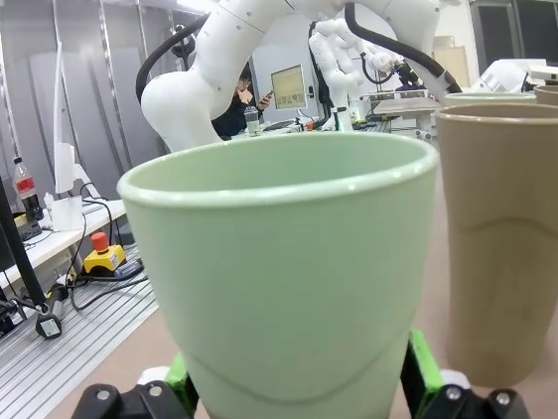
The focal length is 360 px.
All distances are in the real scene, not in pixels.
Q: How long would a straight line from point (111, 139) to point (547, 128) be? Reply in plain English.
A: Close to 4136 millimeters.
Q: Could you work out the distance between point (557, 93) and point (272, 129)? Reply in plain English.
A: roughly 2568 millimeters
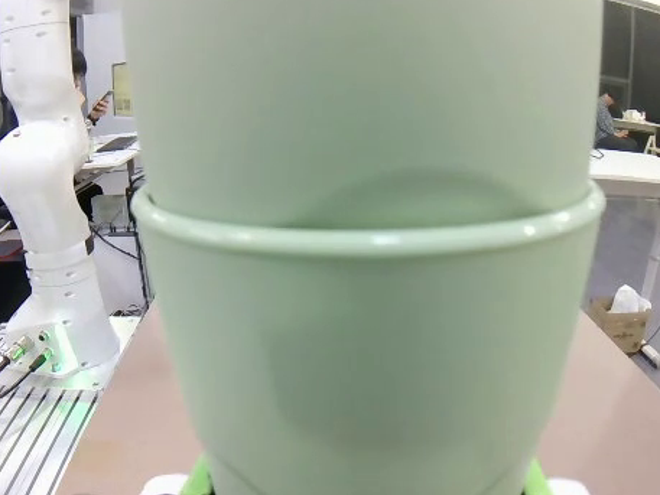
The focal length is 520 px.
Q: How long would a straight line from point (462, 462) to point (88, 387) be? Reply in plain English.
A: Close to 788 millimeters.
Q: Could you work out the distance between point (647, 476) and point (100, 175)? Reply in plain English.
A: roughly 2529 millimeters
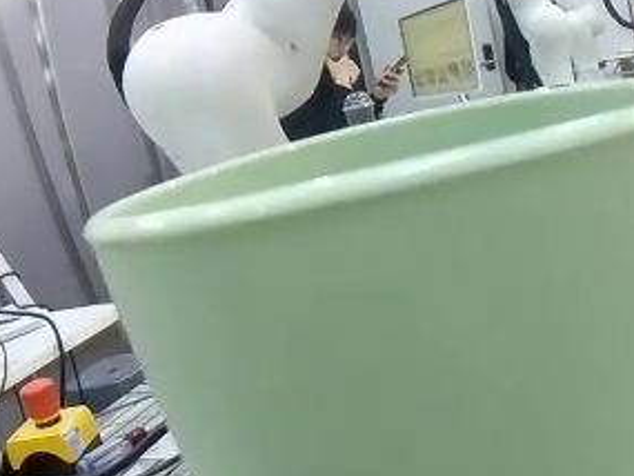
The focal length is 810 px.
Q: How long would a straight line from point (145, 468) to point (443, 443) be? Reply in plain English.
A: Close to 761 millimeters.
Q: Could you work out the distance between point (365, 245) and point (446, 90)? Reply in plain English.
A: roughly 3322 millimeters
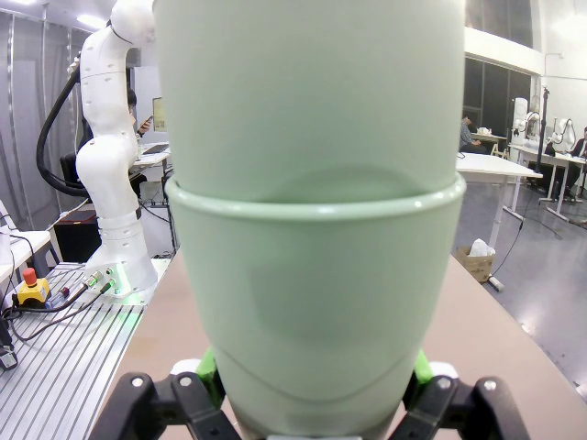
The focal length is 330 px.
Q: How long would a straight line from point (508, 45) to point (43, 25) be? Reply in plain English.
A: Close to 7766 millimeters.
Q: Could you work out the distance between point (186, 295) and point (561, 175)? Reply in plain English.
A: roughly 6024 millimeters
